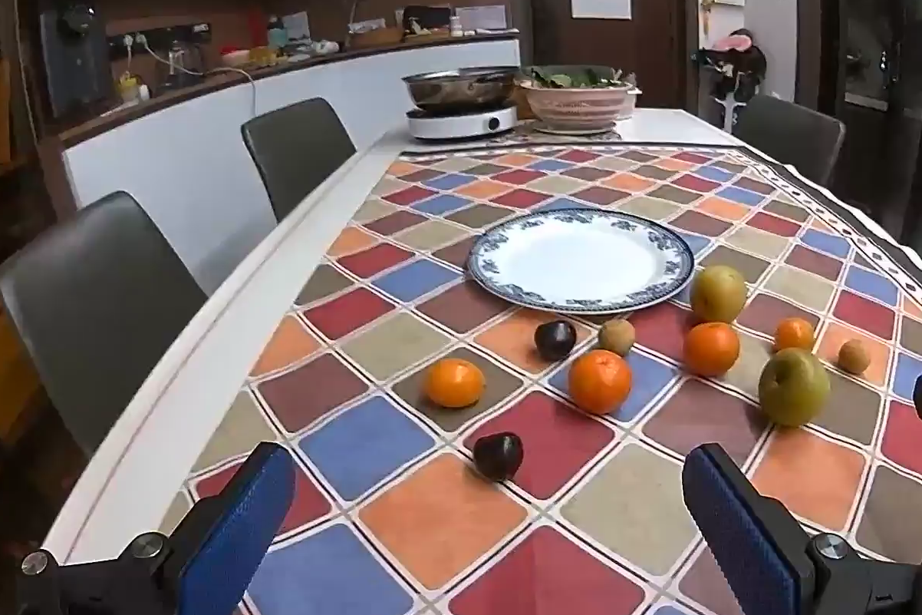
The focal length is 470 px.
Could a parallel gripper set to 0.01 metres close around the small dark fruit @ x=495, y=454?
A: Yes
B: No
B
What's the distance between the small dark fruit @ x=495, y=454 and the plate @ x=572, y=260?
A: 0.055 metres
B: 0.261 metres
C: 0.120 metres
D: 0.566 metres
B
